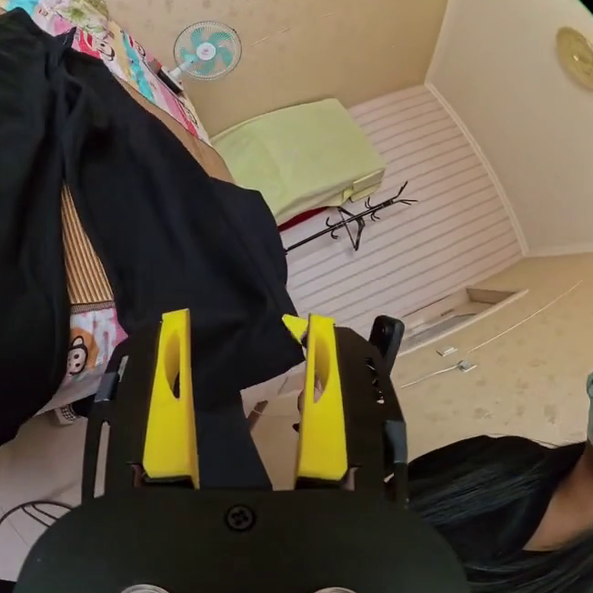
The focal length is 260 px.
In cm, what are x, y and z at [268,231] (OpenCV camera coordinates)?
(-8.3, -20.3, 78.6)

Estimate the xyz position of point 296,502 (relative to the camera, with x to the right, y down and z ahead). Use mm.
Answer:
(2, 45, 46)

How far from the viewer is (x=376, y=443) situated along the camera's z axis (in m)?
0.067

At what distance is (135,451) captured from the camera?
0.175ft

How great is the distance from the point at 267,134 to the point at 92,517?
2.322 metres

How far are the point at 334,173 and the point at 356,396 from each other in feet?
7.075

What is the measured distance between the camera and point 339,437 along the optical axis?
6.8 centimetres

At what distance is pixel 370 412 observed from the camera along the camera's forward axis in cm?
7.7

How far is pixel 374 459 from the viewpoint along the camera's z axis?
0.205ft

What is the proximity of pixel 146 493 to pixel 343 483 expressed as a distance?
0.161ft

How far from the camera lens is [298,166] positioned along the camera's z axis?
6.313 ft

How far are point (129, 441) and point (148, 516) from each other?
26 millimetres

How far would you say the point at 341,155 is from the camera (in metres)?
1.965

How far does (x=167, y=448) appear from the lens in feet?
0.186

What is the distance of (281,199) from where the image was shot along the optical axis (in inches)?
75.45

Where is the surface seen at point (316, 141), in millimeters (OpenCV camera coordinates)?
(199, -1280, 1939)

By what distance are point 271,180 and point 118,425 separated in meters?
2.083

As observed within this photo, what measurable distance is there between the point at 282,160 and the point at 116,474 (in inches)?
85.91
